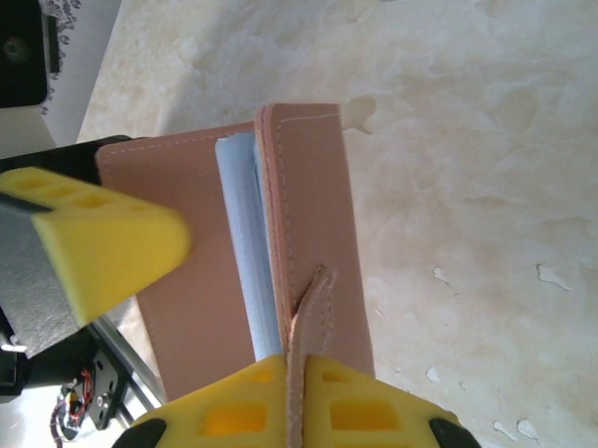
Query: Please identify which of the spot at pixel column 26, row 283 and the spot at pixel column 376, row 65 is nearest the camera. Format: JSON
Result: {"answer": "spot at pixel column 26, row 283"}
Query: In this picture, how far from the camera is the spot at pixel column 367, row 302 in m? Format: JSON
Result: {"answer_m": 0.244}
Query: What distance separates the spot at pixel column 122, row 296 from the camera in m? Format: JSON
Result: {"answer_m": 0.113}
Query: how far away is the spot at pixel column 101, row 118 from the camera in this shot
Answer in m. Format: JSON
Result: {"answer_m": 0.572}
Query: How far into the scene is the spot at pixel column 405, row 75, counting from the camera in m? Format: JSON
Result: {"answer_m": 0.258}
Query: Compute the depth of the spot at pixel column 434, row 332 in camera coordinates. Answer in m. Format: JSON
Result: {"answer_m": 0.216}
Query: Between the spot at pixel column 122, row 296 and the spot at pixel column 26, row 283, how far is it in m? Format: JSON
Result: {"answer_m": 0.029}
